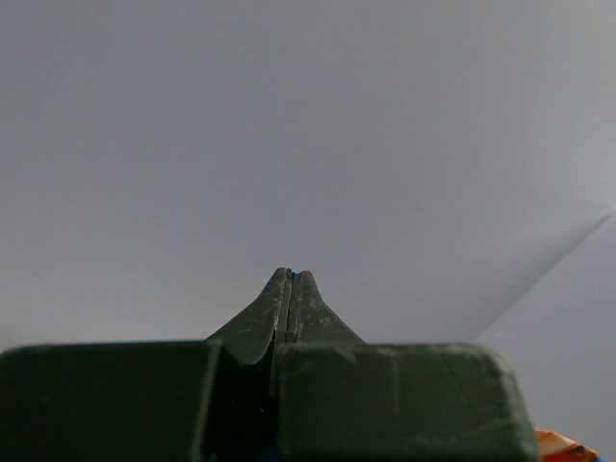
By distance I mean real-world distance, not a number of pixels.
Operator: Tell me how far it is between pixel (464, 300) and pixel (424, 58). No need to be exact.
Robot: 551 mm
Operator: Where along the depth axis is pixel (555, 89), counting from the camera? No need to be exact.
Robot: 649 mm
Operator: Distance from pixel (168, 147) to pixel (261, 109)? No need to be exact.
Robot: 140 mm
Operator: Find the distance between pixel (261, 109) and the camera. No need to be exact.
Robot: 532 mm
